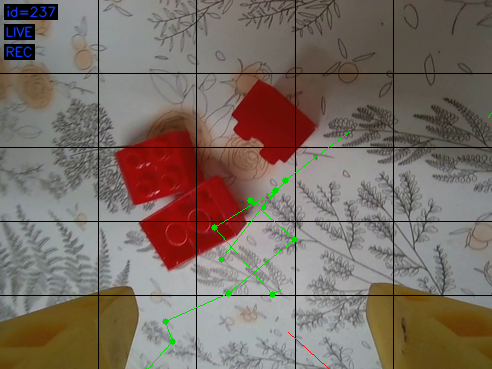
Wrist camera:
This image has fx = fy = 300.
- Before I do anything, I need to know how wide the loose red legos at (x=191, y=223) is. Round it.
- Around 3 cm.
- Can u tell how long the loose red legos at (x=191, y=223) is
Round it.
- Around 5 cm.
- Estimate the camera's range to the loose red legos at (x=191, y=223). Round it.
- Around 16 cm.
